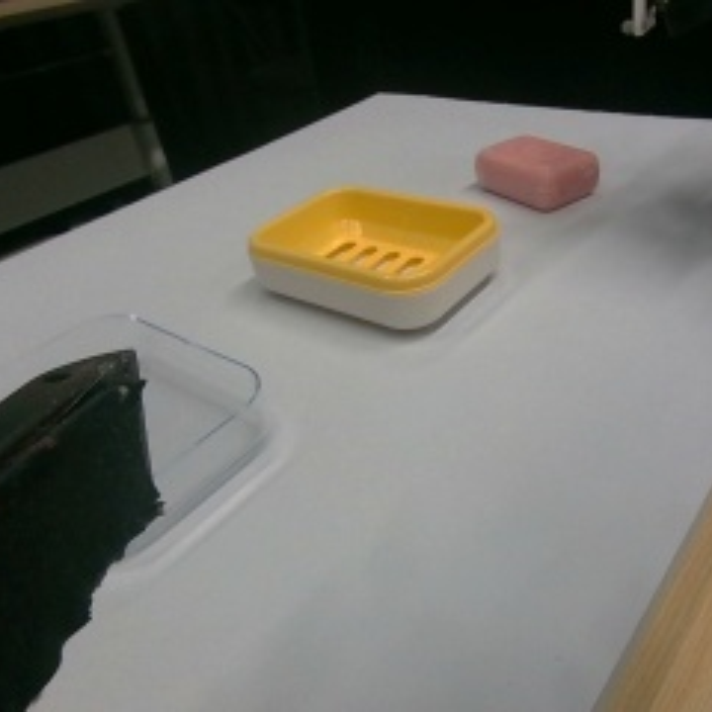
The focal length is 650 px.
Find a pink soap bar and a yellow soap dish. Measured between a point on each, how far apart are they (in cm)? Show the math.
Pink soap bar: at (538, 170), depth: about 43.0 cm
Yellow soap dish: at (345, 241), depth: about 41.6 cm
Offset across the image: about 13.7 cm
Depth offset = 43.0 - 41.6 = 1.4 cm
Distance = sqrt(offset across the image^2 + depth offset^2) = sqrt(13.7^2 + 1.4^2) = 13.8 cm
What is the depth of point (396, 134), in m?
0.625
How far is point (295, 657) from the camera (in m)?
0.203
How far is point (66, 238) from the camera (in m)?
0.514
